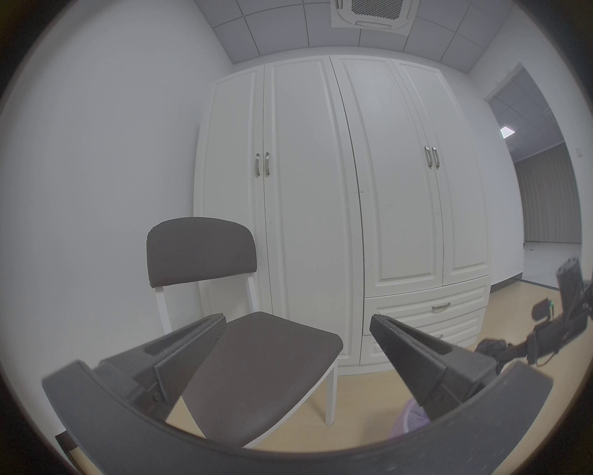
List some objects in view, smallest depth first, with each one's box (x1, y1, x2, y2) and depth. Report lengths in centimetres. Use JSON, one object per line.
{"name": "dark brown chair", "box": [147, 217, 343, 447], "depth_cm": 29.3}
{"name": "white wardrobe", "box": [194, 56, 490, 374], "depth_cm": 62.2}

